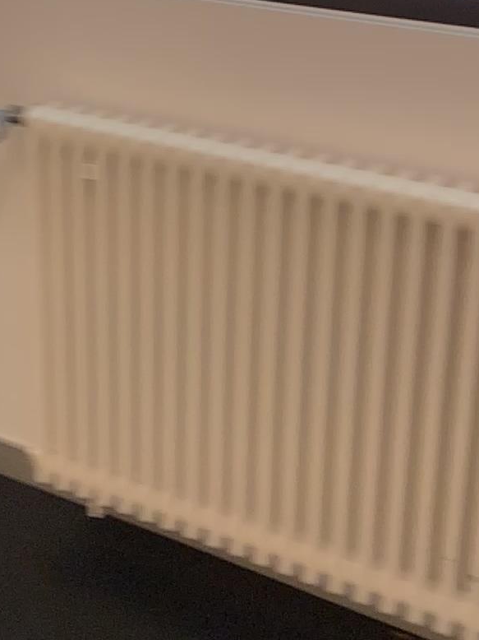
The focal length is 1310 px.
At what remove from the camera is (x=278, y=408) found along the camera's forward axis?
7.10ft

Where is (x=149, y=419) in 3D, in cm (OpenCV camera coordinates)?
(-16, 17, 229)

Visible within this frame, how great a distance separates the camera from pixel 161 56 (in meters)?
2.10

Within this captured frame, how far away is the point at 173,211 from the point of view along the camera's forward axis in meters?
2.10

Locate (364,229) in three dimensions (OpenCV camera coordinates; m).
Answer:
(0.19, -0.14, 1.97)

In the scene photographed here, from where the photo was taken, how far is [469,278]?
193 centimetres

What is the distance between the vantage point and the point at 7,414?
2.45 meters

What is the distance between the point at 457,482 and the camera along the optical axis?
2.10m

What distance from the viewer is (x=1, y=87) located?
7.40 ft

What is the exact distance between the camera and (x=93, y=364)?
7.53 feet

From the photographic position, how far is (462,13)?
6.19ft
